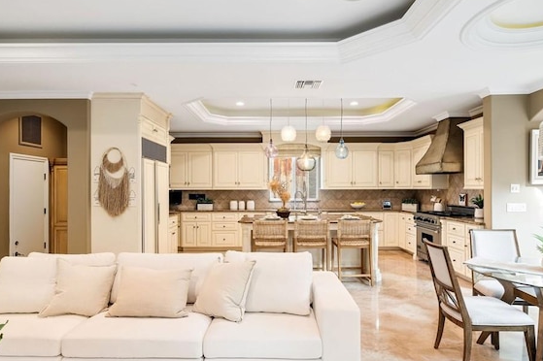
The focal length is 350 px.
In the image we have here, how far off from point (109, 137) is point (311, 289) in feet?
11.2

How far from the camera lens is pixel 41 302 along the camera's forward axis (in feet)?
8.63

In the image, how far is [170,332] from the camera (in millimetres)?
2309

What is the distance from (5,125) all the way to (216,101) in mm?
3259

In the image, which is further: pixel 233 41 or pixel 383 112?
pixel 383 112

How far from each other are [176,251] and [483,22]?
6016 millimetres

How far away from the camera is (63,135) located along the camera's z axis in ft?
21.5

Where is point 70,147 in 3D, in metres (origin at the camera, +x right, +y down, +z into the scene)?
(-2.67, -0.43, 4.60)

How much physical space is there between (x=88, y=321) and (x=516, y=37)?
428 centimetres

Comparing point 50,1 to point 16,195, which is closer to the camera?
point 50,1

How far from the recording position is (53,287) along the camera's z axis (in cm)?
271

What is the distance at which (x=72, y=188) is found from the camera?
15.1 ft

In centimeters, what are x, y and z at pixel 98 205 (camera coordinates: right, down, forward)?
(-231, 33, 462)

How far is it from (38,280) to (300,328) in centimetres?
208

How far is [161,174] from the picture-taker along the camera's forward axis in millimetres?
5567

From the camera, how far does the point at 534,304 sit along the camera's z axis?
8.37 ft

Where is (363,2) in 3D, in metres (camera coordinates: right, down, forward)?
(0.75, -1.44, 2.87)

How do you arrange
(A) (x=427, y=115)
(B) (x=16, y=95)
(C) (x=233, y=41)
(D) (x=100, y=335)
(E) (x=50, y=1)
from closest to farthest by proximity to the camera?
(D) (x=100, y=335) < (E) (x=50, y=1) < (C) (x=233, y=41) < (B) (x=16, y=95) < (A) (x=427, y=115)

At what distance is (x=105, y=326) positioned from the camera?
2376 millimetres

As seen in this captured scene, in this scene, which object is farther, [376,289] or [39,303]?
[376,289]

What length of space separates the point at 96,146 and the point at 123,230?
3.90ft

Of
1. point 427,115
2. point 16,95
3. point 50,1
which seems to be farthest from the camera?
point 427,115

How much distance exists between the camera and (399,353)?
9.77 ft
